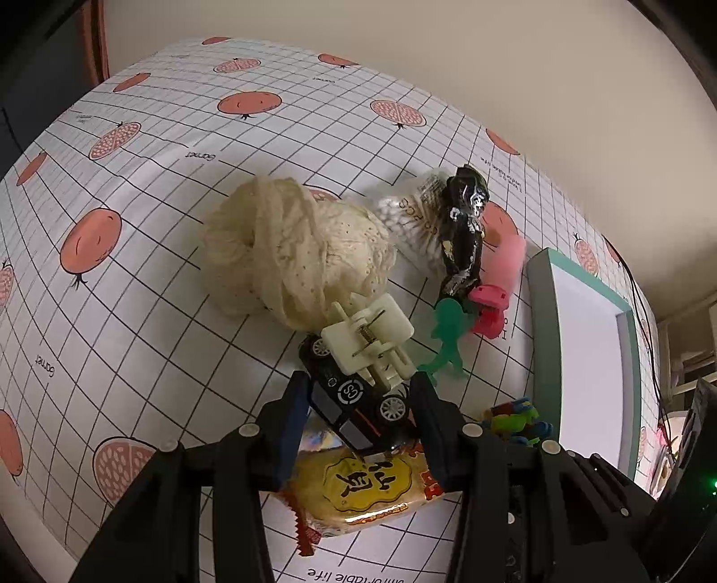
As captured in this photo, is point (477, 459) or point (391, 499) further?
point (391, 499)

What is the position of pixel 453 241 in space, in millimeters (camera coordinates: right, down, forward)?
(58, -40, 156)

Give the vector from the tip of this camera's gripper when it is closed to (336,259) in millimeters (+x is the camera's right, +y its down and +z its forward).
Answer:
(-11, -63, 24)

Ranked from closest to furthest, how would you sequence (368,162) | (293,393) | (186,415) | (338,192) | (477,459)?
(477,459) → (293,393) → (186,415) → (338,192) → (368,162)

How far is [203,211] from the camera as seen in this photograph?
0.550 feet

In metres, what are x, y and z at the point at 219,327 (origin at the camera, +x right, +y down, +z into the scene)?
(-0.080, 0.011, 0.146)

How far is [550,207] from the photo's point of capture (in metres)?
0.296

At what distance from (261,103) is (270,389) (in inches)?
11.32

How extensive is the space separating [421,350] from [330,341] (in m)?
0.084

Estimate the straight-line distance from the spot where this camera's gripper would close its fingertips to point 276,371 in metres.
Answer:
0.048

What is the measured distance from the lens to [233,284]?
0.449ft

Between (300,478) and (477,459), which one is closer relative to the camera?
(477,459)

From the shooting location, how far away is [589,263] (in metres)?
0.284

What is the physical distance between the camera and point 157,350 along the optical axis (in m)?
0.131

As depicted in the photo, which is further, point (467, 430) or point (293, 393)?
point (293, 393)

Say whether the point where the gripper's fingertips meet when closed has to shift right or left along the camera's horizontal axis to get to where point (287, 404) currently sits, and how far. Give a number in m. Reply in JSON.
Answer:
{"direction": "left", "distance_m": 0.023}

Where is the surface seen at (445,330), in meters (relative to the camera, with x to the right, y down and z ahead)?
(0.051, 0.013, 0.152)

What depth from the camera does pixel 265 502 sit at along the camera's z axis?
119mm

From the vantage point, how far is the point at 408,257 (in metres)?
0.188

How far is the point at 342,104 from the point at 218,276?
0.254 meters

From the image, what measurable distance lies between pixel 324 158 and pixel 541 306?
0.229m

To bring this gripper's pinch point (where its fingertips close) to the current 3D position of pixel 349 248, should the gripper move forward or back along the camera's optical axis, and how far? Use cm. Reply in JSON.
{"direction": "forward", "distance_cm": 2.4}

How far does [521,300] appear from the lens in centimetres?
21.5

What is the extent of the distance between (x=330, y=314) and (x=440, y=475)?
8.8cm

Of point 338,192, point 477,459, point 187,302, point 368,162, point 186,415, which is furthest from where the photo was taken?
point 368,162

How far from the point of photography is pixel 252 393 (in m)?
0.139

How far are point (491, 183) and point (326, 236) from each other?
0.761ft
